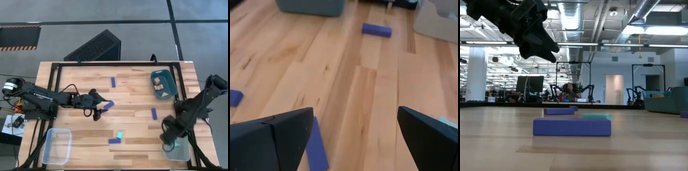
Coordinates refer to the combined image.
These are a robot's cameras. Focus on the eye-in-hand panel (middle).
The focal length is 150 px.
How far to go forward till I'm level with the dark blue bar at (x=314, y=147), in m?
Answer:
Around 0.072 meters forward.
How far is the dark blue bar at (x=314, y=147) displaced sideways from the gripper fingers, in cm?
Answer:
It's 4.6 centimeters to the left.
